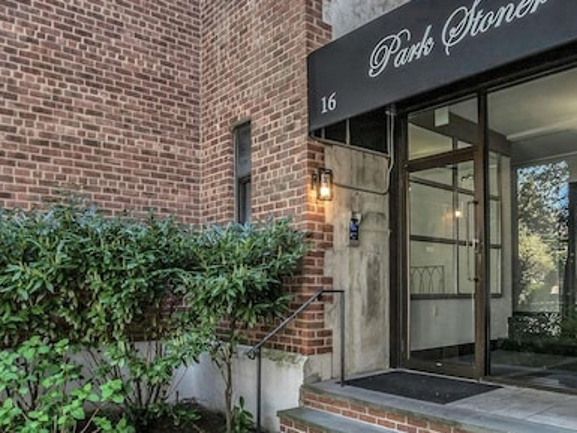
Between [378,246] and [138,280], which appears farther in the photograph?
[378,246]

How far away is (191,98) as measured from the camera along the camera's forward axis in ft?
20.7

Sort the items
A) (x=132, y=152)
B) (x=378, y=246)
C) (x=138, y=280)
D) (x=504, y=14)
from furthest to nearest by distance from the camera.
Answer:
(x=132, y=152) > (x=378, y=246) > (x=138, y=280) > (x=504, y=14)

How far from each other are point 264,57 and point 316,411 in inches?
131

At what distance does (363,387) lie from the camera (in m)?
4.21

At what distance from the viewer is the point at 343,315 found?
4.64 meters

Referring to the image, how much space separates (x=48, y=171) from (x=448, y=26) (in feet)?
13.1

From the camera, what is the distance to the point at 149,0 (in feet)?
19.9

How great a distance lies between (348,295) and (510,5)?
2.73 m

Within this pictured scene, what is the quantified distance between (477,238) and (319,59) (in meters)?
2.07

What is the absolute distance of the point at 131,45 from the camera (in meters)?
5.94

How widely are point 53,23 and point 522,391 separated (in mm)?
5477

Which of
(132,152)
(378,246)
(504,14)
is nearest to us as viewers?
(504,14)

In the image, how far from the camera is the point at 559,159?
4.82 meters

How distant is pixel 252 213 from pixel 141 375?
186 cm

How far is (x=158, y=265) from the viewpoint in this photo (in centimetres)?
446

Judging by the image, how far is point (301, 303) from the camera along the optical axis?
463cm

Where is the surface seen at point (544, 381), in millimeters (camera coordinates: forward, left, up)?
(3923, -2020, -1300)

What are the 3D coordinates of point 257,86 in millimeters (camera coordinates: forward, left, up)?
(5346, 302, 1309)

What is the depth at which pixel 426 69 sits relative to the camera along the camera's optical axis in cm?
366

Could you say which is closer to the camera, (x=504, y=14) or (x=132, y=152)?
(x=504, y=14)

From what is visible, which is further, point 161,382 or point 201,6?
point 201,6

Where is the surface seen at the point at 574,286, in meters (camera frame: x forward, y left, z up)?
(4.81, -2.77, -0.68)
